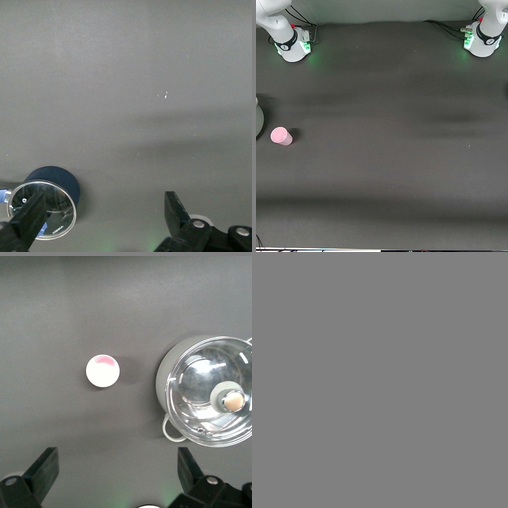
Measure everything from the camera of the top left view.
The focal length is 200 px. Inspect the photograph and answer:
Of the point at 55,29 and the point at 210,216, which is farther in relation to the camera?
the point at 210,216

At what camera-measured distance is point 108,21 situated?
0.454 metres

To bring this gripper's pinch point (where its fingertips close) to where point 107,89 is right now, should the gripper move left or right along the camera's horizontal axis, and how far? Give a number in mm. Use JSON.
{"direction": "left", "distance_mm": 28}

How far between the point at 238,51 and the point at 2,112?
58.8 centimetres

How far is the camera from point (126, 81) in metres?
0.490

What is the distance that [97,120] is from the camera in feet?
1.691

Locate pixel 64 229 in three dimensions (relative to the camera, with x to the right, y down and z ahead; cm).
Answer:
(-15.7, 26.2, 50.5)

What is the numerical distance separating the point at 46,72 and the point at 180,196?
19.08 inches

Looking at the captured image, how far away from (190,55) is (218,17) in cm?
9.7

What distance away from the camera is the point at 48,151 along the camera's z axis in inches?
21.06

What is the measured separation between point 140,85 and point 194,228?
41.9 centimetres

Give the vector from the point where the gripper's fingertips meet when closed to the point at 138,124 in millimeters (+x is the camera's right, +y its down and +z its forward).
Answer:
(48, -69, 357)

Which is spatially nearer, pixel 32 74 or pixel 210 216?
pixel 32 74

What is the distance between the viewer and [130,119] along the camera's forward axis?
51.6 cm

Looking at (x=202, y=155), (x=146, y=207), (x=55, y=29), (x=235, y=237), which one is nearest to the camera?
(x=235, y=237)

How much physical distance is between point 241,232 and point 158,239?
60.2cm

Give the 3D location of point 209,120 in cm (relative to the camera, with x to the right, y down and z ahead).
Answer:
(21.0, -1.4, 52.0)

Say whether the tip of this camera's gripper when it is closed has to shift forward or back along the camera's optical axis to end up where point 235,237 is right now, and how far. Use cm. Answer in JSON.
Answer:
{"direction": "back", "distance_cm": 6.8}

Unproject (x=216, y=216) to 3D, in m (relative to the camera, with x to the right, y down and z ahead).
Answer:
(0.265, 0.265, 0.598)

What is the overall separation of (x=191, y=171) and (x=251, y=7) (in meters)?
0.406

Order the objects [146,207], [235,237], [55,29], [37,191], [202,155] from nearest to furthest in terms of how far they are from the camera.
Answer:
[235,237] < [55,29] < [37,191] < [202,155] < [146,207]

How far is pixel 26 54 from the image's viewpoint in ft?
1.537

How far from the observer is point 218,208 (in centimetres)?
59.1

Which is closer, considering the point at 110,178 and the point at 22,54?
the point at 22,54

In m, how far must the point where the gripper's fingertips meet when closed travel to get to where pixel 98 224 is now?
0.501

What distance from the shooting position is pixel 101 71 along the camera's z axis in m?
0.483

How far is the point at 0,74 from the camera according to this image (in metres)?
0.479
